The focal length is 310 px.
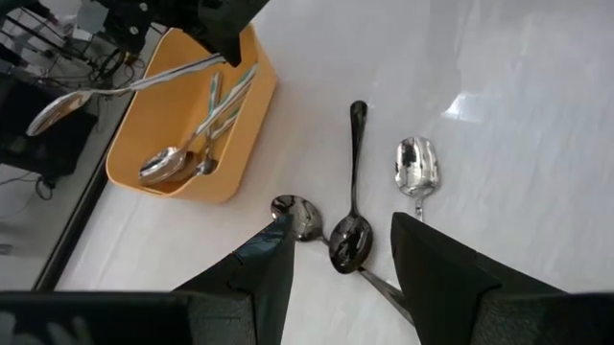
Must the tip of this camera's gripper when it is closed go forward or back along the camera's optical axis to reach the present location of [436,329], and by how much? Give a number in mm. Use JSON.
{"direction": "back", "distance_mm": 36}

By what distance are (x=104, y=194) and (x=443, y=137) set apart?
474 millimetres

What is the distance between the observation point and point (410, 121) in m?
0.296

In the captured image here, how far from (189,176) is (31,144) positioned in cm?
238.4

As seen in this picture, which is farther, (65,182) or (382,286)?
(65,182)

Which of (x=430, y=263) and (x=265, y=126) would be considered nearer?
(x=430, y=263)

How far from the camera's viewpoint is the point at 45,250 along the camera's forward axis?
210.1 cm

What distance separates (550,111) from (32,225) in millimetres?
3067

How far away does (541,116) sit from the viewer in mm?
249

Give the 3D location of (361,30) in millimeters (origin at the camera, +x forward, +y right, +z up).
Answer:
(358, 60, 168)

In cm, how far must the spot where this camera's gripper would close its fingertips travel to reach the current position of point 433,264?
4.1

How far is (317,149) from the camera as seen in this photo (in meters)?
0.330

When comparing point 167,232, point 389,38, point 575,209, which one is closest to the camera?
point 575,209

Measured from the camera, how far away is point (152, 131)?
38.2 centimetres

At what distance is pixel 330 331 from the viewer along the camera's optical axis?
26.3 cm

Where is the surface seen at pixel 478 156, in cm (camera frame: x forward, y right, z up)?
(26.0, 14.2, 1.6)

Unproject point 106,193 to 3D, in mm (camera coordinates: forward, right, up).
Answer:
(464, -306, -27)

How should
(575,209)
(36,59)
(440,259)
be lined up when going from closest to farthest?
(440,259) < (575,209) < (36,59)

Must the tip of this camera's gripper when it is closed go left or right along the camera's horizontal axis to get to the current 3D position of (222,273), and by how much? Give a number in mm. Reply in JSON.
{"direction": "left", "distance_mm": 28}

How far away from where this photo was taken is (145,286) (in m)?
0.368

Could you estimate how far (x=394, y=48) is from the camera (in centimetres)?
33.1

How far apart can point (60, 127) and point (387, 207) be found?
2632 millimetres

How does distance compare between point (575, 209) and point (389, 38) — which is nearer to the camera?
point (575, 209)

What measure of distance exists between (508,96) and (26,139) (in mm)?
2683

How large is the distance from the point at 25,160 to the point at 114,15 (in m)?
2.514

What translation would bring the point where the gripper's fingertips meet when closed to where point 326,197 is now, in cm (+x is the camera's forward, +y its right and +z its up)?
(19.7, 0.7, -0.3)

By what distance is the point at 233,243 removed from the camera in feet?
1.102
